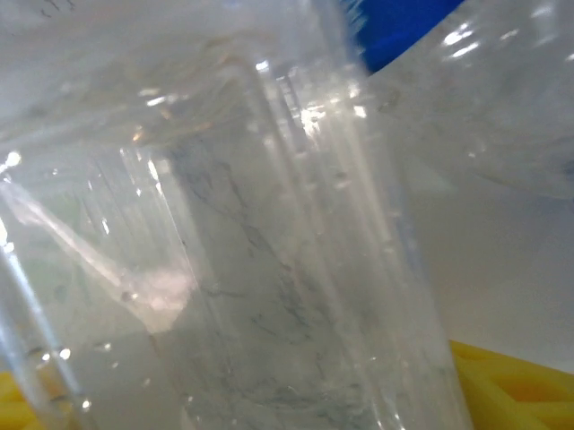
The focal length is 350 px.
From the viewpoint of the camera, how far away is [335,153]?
0.292ft

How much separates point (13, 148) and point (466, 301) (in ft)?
0.418

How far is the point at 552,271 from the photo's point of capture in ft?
0.317

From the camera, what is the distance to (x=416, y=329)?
3.88 inches

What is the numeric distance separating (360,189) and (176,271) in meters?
0.054

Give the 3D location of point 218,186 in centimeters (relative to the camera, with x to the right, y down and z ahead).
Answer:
(-1.8, -0.8, 9.1)

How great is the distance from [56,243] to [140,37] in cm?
5.8

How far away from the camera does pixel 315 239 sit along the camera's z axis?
0.306ft

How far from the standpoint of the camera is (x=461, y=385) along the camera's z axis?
0.229 ft

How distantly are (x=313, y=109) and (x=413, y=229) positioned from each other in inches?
1.61

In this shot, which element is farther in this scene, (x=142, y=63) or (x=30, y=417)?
(x=142, y=63)

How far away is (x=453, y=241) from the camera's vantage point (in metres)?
0.095

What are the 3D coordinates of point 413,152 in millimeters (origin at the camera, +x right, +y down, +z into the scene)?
(32, -17, 89)

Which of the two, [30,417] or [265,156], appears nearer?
[30,417]

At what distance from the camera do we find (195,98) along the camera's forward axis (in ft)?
0.284

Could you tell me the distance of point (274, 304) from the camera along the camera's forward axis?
97 mm
